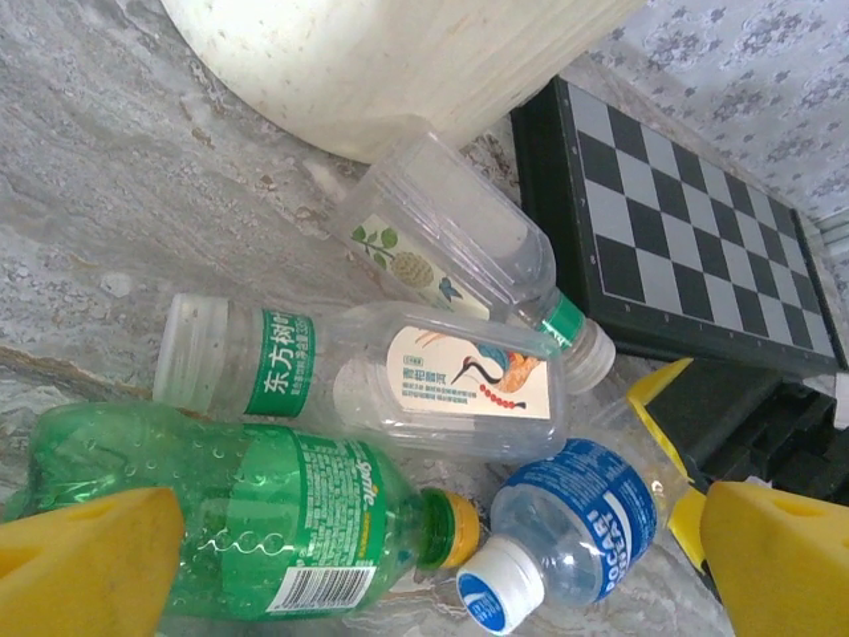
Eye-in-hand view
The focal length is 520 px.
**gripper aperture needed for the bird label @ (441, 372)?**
~3 cm

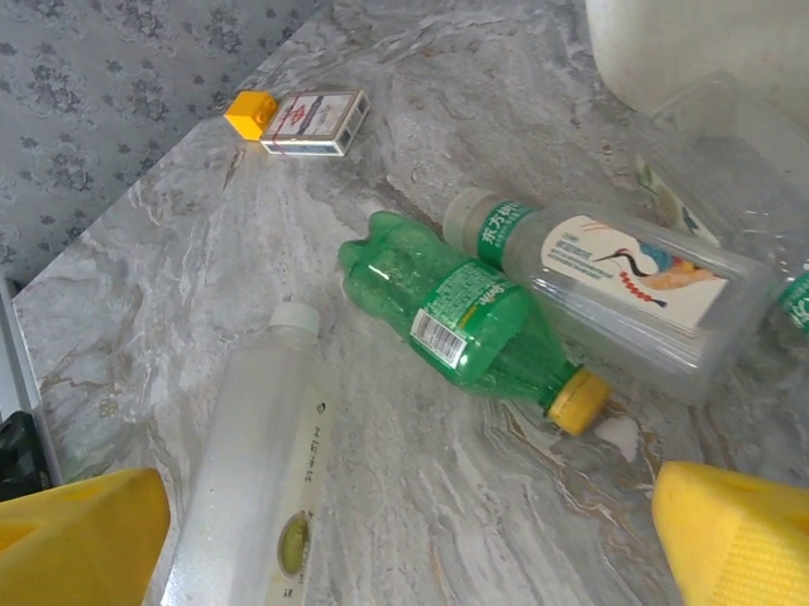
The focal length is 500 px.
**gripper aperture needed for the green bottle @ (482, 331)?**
~6 cm

